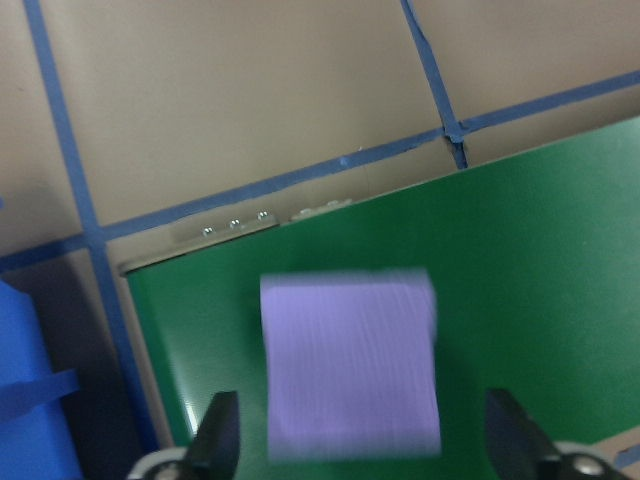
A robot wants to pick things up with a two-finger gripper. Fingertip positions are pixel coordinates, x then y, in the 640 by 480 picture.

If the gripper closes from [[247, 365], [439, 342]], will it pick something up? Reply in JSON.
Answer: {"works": true}

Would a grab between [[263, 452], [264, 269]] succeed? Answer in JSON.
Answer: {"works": true}

